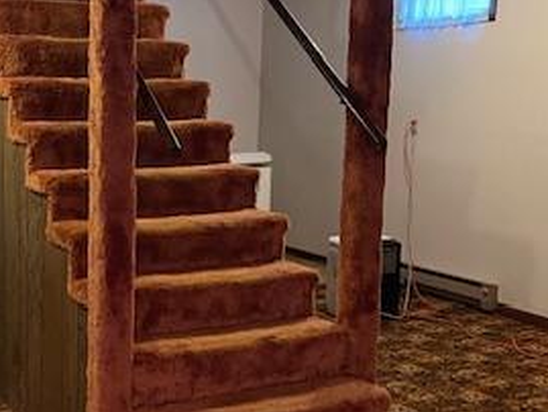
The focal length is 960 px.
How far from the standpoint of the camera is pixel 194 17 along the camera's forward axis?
25.2 feet

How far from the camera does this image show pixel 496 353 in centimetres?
528

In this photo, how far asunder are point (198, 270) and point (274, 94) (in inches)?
171

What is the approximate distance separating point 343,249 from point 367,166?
0.32m

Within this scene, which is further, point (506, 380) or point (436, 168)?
point (436, 168)

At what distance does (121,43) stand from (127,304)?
0.82 m

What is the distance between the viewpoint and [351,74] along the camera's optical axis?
3505 millimetres

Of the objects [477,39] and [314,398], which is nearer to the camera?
[314,398]

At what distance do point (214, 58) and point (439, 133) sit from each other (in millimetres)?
2162

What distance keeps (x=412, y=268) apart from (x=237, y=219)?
2976mm

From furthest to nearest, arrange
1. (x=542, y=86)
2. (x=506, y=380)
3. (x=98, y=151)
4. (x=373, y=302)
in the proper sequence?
1. (x=542, y=86)
2. (x=506, y=380)
3. (x=373, y=302)
4. (x=98, y=151)

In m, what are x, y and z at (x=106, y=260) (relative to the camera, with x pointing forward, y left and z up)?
(2.99, 0.53, -0.17)

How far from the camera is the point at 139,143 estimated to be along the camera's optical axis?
4.08m

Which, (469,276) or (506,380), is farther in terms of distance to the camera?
(469,276)

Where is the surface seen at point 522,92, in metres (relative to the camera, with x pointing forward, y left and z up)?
(5.93, -1.46, 0.67)

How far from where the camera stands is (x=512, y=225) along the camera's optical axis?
6.05m

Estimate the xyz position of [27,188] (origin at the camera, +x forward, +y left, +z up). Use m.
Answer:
(3.71, 0.97, 0.07)

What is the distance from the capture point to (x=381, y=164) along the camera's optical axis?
352 centimetres

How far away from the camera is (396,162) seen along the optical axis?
681cm

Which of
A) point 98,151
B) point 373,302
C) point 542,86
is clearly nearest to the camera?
point 98,151

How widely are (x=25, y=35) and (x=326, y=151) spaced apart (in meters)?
3.55

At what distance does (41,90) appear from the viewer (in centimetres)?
387

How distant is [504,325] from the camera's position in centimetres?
587
